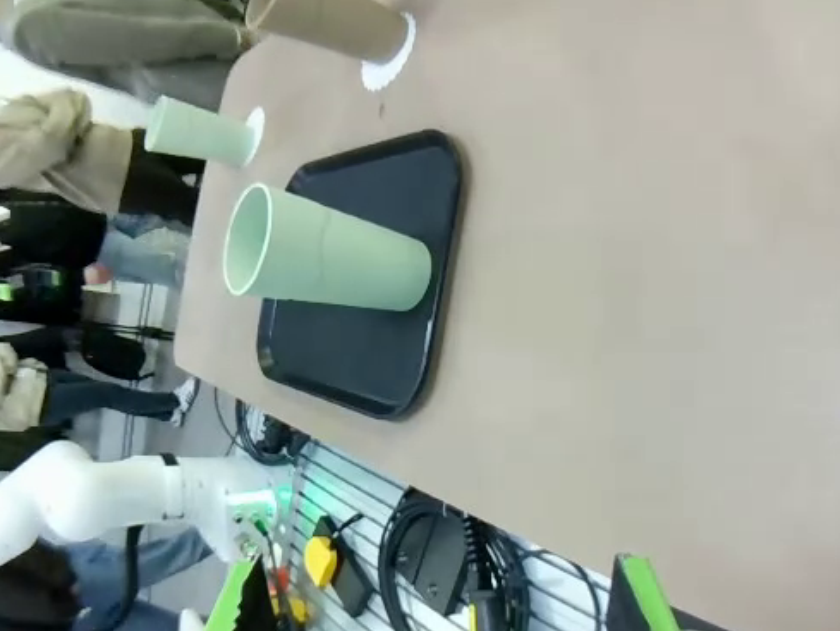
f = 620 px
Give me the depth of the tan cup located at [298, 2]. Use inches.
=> approx. 19.9 inches
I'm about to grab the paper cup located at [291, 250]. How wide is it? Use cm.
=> approx. 7.1 centimetres
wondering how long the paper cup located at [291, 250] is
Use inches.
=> approx. 6.8 inches
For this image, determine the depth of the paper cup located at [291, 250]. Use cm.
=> approx. 43.2 centimetres
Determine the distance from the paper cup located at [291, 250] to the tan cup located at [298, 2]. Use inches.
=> approx. 11.1 inches
